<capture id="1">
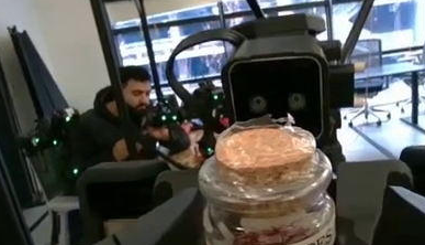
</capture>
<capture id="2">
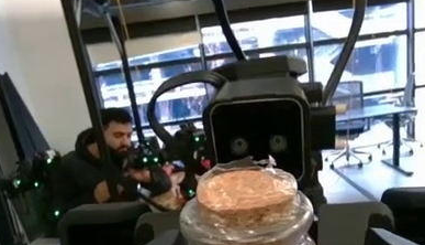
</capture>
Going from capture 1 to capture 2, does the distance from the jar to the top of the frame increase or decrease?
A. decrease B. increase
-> B.
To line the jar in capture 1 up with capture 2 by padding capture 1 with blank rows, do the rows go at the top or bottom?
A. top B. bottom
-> A.
